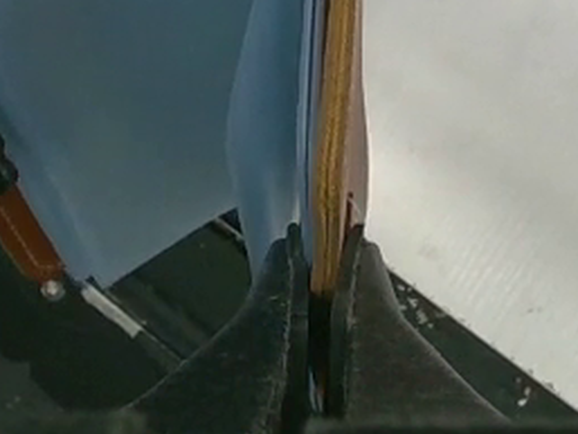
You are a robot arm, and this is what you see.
Prompt: I need to know if the point at [160, 138] is closer than 30cm to the camera.
Response: yes

Prompt: I need to know if the point at [428, 66] is closer than 70cm to the camera.
Response: yes

Prompt: I need to know if the point at [446, 396] is closer than 10cm to the camera.
Response: yes

Prompt: I need to know if the point at [172, 403] is closer than 5.9cm to the camera.
Response: no

Prompt: I need to know if the point at [34, 46] is closer than 8cm to the camera.
Response: no

Prompt: I need to know if the point at [88, 196] is closer than 30cm to the camera.
Response: yes

Prompt: What's the depth to the point at [70, 147]? Answer in a sentence.
Response: The distance from the camera to the point at [70, 147] is 15.4cm.

Prompt: Taking depth into account, what's the distance between the point at [34, 46] and the point at [88, 196]? Answer in a sentence.
Response: Going straight from the point at [34, 46] to the point at [88, 196] covers 3.4cm.

